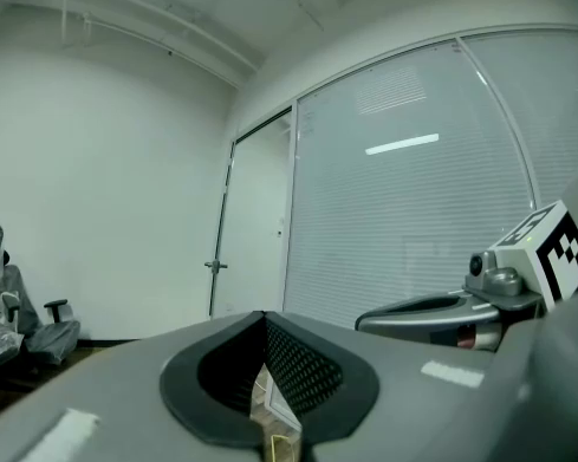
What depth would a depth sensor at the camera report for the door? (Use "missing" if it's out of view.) Roughly 1.37 m.
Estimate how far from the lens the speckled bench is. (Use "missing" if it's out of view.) missing
